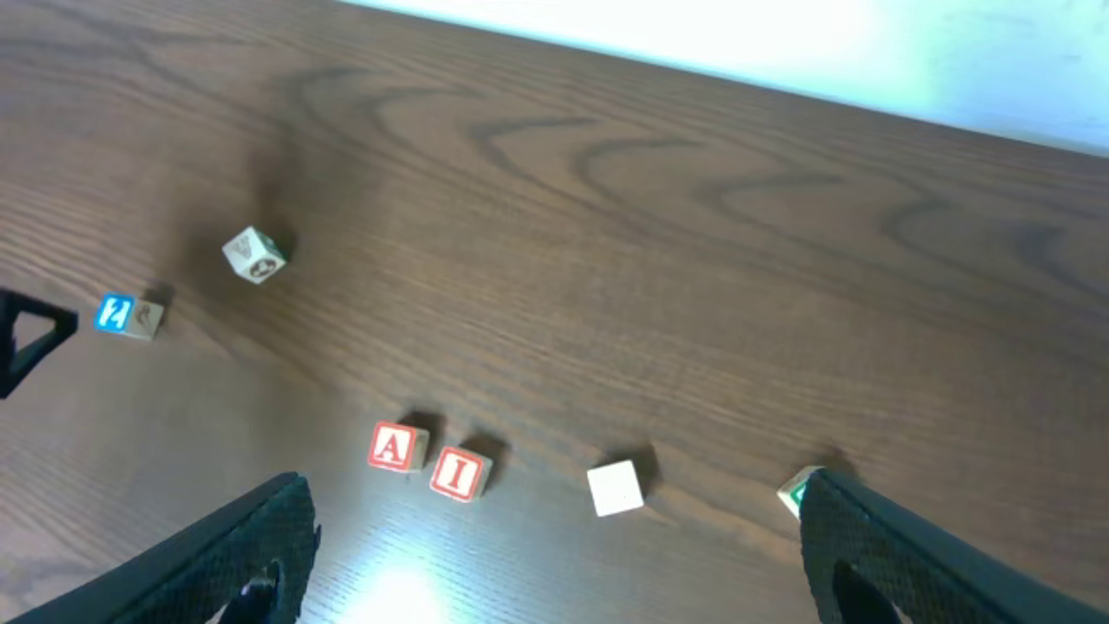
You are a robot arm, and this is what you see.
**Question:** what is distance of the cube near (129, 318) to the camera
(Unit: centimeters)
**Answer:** Approximately 45.2 centimeters

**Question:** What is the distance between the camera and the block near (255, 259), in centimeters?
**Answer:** Approximately 44.9 centimeters

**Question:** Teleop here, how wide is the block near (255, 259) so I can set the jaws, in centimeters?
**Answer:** Approximately 3.8 centimeters

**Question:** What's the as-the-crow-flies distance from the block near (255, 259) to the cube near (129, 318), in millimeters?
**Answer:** Approximately 115 millimeters

